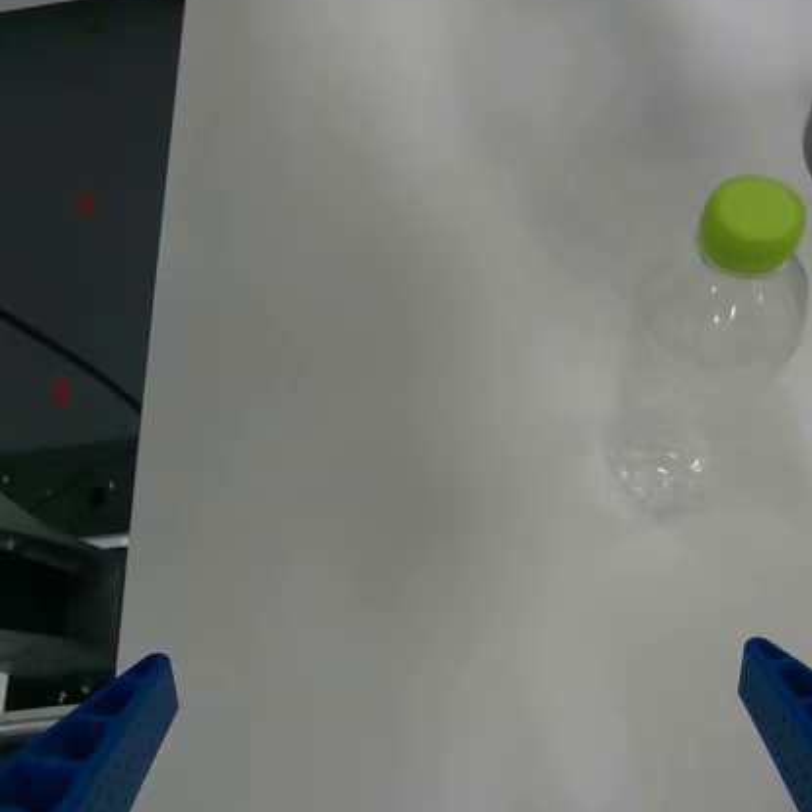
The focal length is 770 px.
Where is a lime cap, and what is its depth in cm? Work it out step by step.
Position in the image: (744, 225)
Edge pixels: (736, 272), (767, 178)
Size in pixels = √((767 - 736)² + (272 - 178)²) = 99 px
Physical size ≈ 3.1 cm
Distance = focal length · physical size / size in pixels = 770 · 3.1 / 99 = 24.1 cm
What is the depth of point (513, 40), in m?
0.572
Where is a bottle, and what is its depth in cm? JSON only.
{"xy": [703, 337], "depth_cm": 26.6}
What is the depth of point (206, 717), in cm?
37.2
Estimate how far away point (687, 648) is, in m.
0.381
